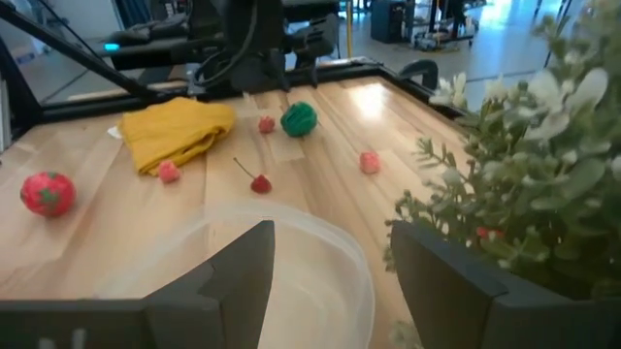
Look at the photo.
camera-to-point (53, 195) distance (inches):
13.5
foreground pick, point (164, 131) vs point (155, 51):
point (164, 131)
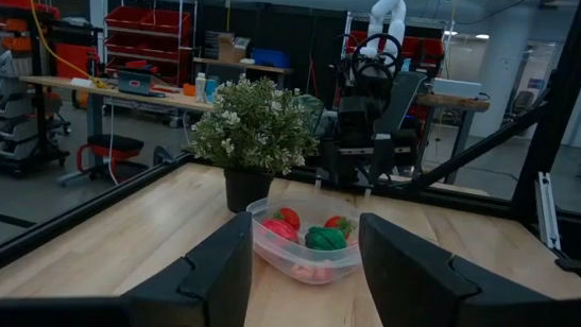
camera-to-point (255, 37) distance (inches):
181.3
foreground pick, point (468, 29) vs point (53, 145):
point (53, 145)
